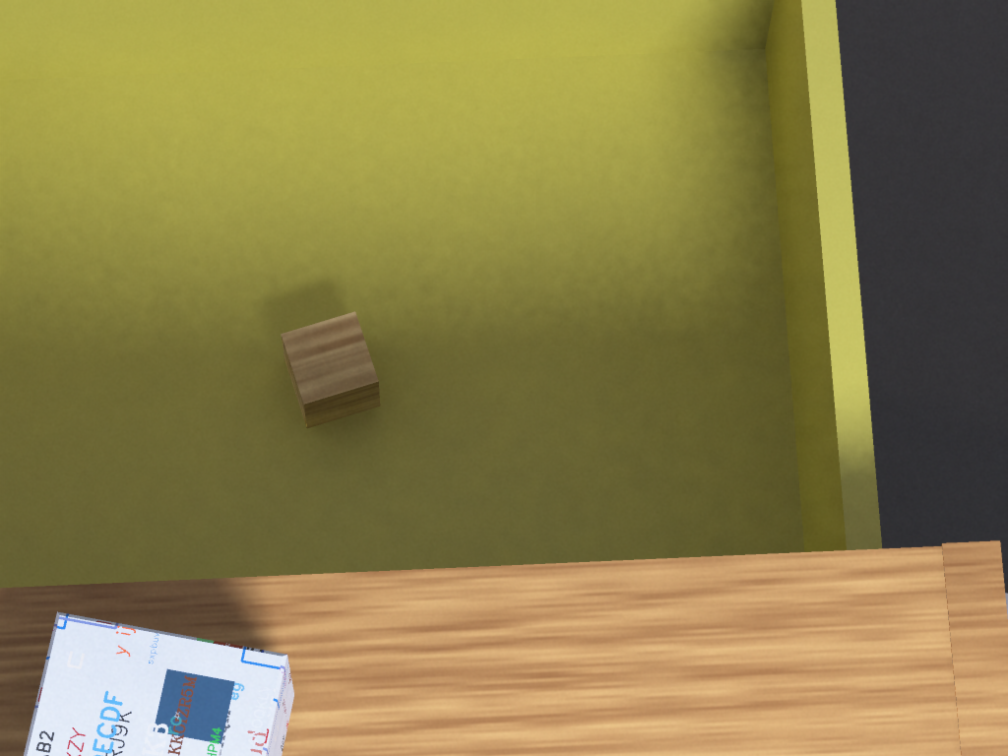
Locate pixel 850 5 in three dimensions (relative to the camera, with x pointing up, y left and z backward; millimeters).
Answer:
(150, -139, -1488)

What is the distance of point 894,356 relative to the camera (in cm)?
183.8

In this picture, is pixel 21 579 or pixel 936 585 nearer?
pixel 936 585

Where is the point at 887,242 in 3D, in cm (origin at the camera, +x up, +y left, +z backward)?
(6.2, -17.7, -170.5)

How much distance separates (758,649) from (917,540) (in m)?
1.324

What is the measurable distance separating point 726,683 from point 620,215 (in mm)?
197

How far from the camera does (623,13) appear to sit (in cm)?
93.7

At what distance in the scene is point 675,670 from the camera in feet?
2.569

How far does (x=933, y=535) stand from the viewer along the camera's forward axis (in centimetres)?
207.9

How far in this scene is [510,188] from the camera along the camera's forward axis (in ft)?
3.112

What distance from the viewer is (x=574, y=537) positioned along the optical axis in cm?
91.9

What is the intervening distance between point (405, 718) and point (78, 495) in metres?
0.171

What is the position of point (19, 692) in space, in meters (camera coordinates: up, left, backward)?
(-0.066, 0.102, -0.780)

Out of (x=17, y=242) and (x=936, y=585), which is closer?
(x=936, y=585)

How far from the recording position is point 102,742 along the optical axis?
2.429ft

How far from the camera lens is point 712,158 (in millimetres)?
952

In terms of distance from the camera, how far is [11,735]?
0.777m

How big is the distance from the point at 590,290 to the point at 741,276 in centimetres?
3.9

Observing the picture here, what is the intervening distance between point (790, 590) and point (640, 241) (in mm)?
177

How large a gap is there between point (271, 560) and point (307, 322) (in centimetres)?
6.3
